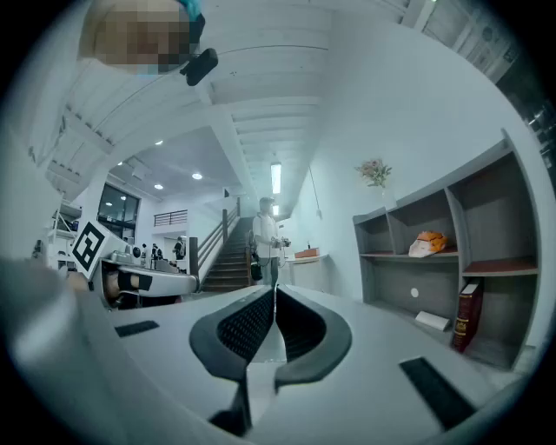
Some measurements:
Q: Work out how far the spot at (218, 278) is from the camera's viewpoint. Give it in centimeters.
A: 308.7 centimeters
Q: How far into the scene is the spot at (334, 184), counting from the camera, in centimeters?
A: 133.8 centimeters
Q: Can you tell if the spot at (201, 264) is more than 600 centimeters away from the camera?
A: No
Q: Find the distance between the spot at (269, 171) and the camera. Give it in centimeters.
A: 293.1 centimeters
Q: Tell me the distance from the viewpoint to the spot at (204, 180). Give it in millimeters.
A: 3001 millimeters
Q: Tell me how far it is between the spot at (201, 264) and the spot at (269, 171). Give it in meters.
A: 2.908 meters
